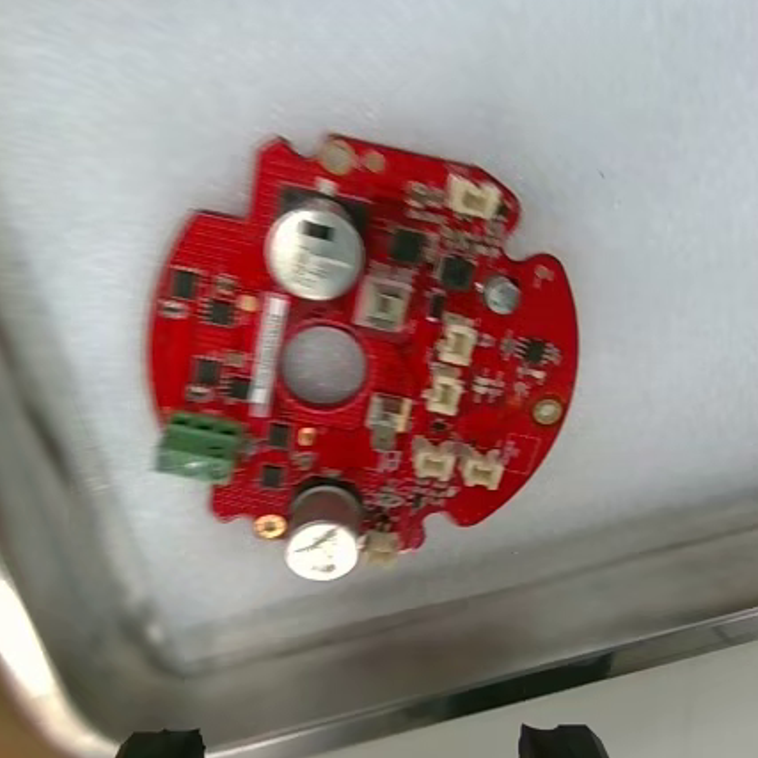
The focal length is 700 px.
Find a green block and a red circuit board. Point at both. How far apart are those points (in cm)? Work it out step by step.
Green block: pixel (205, 448), depth ≈ 14.8 cm
Red circuit board: pixel (515, 386), depth ≈ 14.9 cm
Gap across the image ≈ 6.7 cm
Depth gap = 14.9 - 14.8 = 0.1 cm
Total distance = √(gap across the image² + depth gap²) = √(6.7² + 0.1²) = 6.7 cm
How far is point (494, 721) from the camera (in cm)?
22.3
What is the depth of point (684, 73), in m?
0.141
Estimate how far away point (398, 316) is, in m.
0.141
